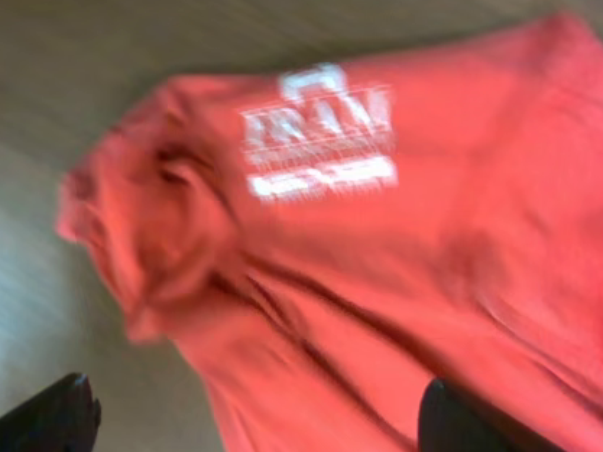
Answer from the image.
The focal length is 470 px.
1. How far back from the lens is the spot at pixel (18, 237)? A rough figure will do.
365 mm
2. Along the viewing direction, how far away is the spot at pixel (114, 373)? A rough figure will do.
357 mm
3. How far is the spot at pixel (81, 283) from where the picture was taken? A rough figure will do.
362 mm
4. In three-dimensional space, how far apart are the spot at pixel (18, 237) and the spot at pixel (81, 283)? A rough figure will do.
68 mm
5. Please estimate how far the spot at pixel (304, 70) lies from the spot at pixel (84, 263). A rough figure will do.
232 mm
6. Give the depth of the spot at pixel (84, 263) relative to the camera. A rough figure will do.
362 mm
